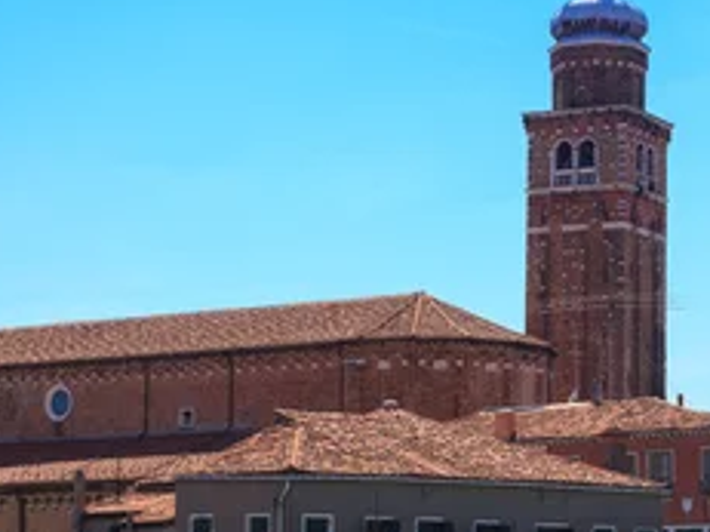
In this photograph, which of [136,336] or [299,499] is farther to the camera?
[136,336]

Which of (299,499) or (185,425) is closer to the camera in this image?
(299,499)

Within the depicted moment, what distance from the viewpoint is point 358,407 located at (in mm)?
64832

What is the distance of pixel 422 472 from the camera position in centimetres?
5103

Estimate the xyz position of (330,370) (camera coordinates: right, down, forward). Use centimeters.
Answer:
(-60, 257, 6574)

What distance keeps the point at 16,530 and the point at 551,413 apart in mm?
12802

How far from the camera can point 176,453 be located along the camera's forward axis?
63967 millimetres

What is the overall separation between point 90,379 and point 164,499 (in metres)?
12.0

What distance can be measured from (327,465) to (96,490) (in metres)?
11.8

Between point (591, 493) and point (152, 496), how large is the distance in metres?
10.0

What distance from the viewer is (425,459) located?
52.1 m

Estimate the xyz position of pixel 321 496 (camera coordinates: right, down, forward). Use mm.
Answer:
(-634, 4306, 49859)

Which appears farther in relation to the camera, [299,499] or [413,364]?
[413,364]

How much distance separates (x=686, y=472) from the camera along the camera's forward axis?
5942 centimetres

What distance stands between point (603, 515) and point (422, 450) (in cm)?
408

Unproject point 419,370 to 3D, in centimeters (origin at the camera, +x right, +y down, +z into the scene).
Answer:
(157, 256, 6524)

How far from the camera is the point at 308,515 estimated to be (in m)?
49.7

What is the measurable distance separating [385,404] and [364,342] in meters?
6.33

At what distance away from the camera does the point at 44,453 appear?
66.4 m

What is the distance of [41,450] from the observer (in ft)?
219

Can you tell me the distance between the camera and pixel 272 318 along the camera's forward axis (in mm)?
68294
